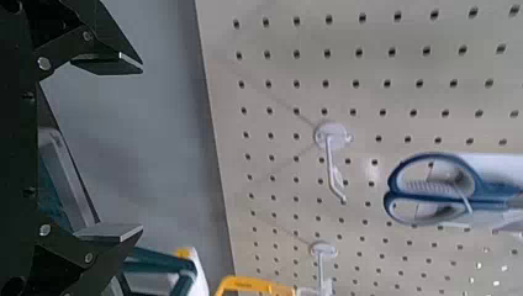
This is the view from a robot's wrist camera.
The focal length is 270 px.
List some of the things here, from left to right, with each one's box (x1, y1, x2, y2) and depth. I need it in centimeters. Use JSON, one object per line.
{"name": "white pegboard", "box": [196, 0, 523, 296], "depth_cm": 25.0}
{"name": "white hook", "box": [315, 122, 353, 204], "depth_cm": 28.7}
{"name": "blue scissors", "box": [384, 153, 523, 226], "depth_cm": 25.0}

